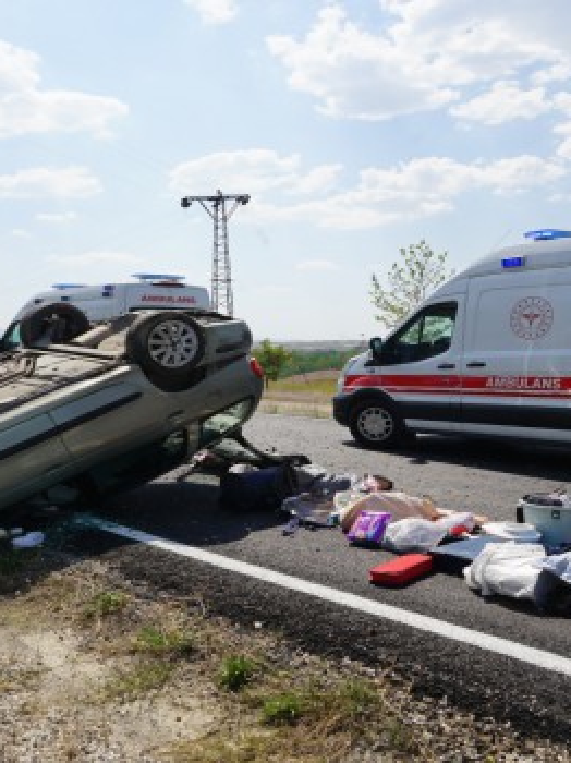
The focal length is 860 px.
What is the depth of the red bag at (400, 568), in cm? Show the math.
Endpoints: (368, 579), (433, 563)
True size: about 36.4 cm
Size in the image = sqrt((433 - 368)^2 + (579 - 563)^2) = 67 px
Depth = focal length * true size / size in the image = 860 * 36.4 / 67 = 467.2 cm
